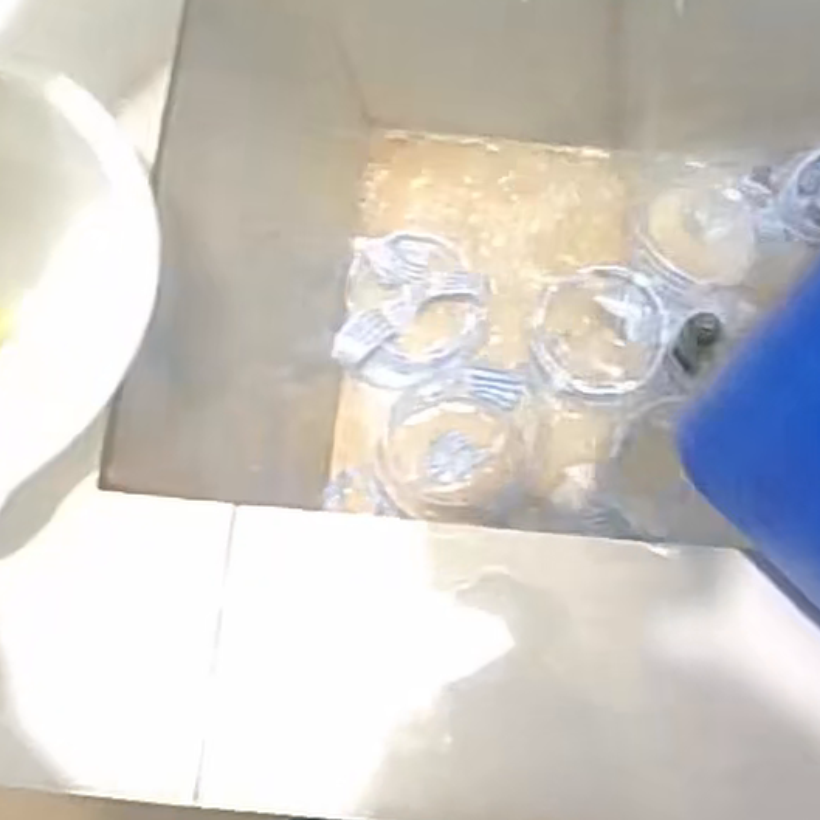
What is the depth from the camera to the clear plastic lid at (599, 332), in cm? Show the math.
Edges: (530, 335), (669, 335)
Physical size parallel to the image plane ≈ 11.9 cm
Size in the image = 669 - 530 = 139 px
Focal length ≈ 1050 px
Depth = focal length · physical size / size in the image = 1050 · 11.9 / 139 = 89.9 cm
